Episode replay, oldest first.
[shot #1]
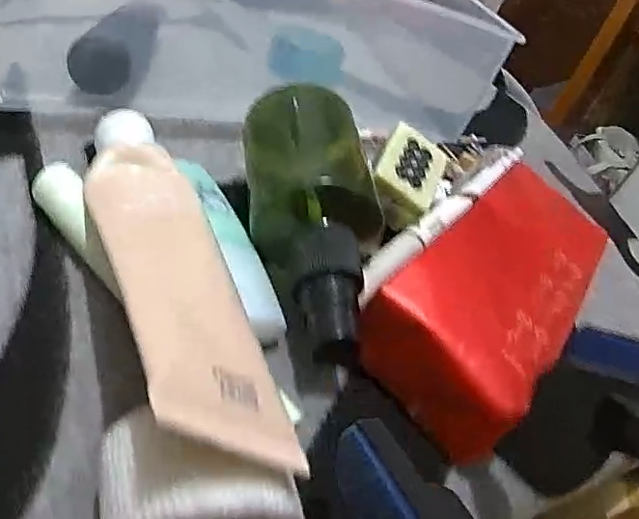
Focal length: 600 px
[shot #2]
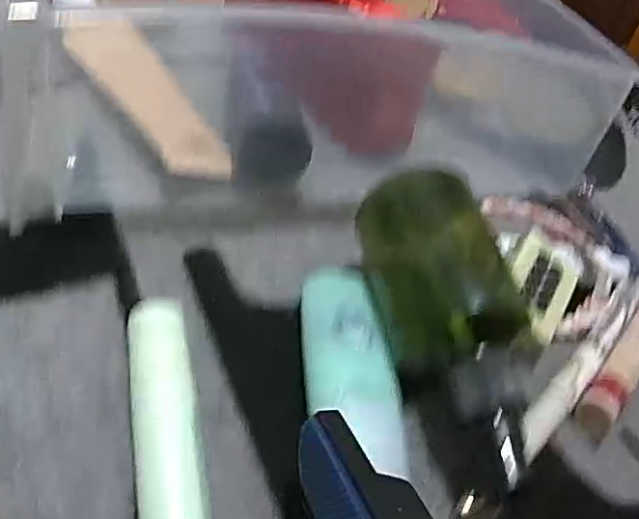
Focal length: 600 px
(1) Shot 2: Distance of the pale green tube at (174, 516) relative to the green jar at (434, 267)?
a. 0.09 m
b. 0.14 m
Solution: a
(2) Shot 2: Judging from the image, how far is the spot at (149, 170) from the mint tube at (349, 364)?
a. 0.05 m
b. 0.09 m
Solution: b
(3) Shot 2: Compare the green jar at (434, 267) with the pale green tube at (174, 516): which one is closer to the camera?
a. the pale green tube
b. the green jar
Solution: a
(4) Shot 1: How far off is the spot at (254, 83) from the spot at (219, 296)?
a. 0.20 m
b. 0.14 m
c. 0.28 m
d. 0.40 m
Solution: b
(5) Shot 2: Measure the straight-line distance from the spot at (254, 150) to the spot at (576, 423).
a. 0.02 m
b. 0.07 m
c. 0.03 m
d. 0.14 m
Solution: d
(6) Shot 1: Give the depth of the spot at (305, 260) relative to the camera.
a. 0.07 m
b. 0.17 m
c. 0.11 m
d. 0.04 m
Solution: b
